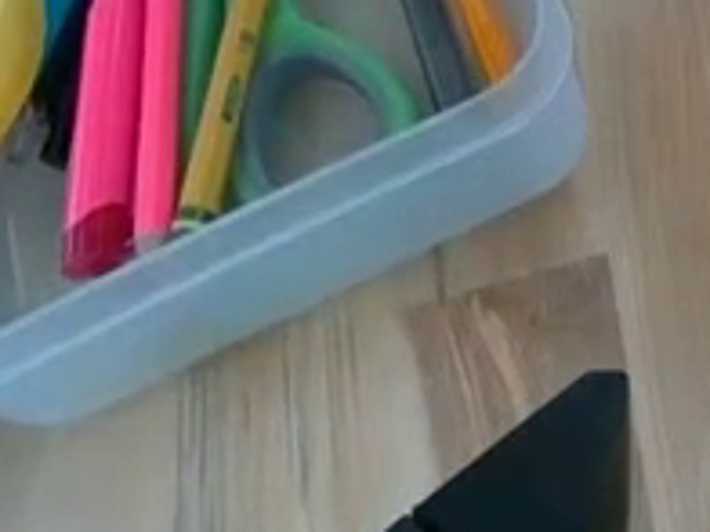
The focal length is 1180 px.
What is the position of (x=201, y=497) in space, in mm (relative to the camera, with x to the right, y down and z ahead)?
(-26, 42, 226)

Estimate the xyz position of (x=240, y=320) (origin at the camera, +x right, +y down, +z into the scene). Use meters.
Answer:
(-0.019, 0.009, 0.220)

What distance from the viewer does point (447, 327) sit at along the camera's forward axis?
0.217m

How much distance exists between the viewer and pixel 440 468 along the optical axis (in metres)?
0.205

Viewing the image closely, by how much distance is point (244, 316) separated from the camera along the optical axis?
0.219 metres

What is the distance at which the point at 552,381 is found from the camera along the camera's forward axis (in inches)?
7.94

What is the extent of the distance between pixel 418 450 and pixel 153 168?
73 millimetres

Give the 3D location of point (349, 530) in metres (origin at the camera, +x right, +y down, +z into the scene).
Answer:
(0.000, 0.045, 0.208)

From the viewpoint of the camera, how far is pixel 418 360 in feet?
0.711

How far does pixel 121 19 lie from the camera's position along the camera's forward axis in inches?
10.12

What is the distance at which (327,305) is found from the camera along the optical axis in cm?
23.2

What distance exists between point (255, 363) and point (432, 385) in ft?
0.125

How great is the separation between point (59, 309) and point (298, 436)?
0.153 feet

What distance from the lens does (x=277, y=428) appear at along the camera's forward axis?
22.5cm

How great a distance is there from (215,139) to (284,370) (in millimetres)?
45

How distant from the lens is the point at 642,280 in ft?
0.661

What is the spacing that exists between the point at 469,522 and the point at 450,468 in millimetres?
131
